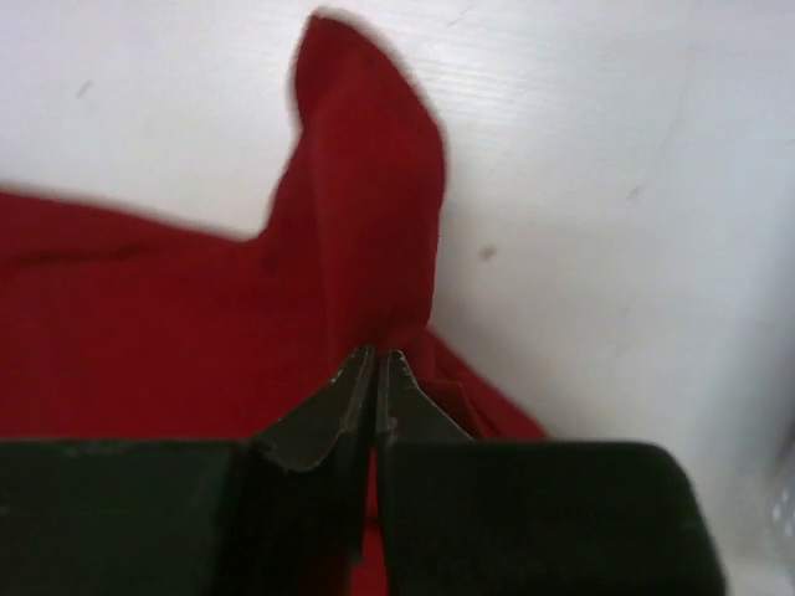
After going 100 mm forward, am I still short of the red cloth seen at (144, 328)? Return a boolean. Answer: false
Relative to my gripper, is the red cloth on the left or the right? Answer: left
